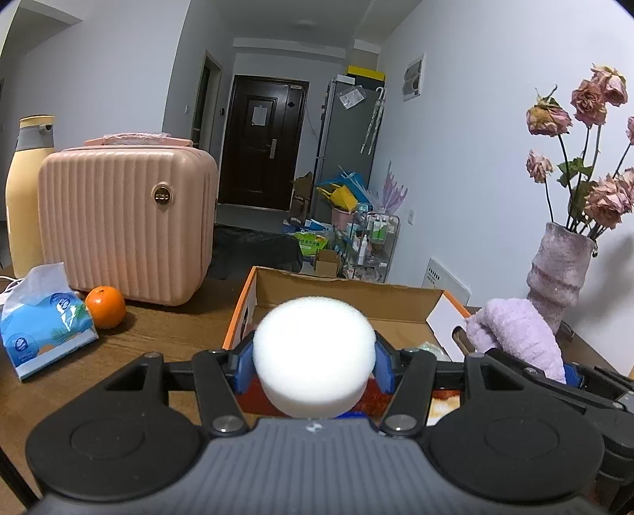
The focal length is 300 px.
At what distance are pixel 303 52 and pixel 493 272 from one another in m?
4.30

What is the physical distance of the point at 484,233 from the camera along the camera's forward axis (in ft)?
3.48

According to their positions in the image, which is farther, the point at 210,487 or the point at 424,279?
the point at 424,279

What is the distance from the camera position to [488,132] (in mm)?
1022

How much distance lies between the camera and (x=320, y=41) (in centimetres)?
337.2

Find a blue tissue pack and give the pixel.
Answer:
[44, 321]

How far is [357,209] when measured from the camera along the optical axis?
7.460 ft

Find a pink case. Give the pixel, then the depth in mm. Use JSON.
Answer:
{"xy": [127, 222], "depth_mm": 347}

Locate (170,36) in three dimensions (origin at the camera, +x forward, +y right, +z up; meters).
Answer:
(1.797, -1.274, 2.018)

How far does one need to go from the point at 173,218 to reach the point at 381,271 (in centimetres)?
189.7

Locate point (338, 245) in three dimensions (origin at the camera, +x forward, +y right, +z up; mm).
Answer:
(2561, 202, 170)

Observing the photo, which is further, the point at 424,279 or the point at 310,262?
the point at 310,262

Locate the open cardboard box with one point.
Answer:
(345, 293)

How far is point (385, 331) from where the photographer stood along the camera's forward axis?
18.15 inches

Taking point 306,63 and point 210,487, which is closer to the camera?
point 210,487

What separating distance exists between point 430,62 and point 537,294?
1.81 meters

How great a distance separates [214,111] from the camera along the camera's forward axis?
351.8cm

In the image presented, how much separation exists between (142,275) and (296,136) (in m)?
4.41

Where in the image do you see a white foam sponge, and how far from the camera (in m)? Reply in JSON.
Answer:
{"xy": [314, 357], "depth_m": 0.115}

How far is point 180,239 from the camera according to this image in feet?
1.21

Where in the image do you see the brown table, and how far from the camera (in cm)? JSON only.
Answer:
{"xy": [167, 329], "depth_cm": 36.9}

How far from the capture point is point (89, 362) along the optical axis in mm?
269
